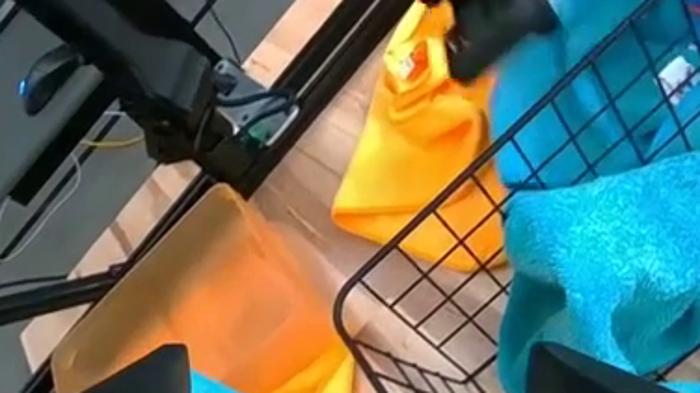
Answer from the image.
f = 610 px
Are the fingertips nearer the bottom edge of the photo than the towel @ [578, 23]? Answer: Yes.
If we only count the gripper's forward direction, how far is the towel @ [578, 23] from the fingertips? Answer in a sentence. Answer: The fingertips would come level with the towel @ [578, 23] after a forward move of 31.1 centimeters.
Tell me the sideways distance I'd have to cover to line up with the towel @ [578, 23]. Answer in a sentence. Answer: To line the gripper up with the towel @ [578, 23], it needs to move 15.7 centimeters right.
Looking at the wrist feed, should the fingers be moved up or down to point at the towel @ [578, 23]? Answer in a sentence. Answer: In image space, the end effector points at the towel @ [578, 23] after moving up.
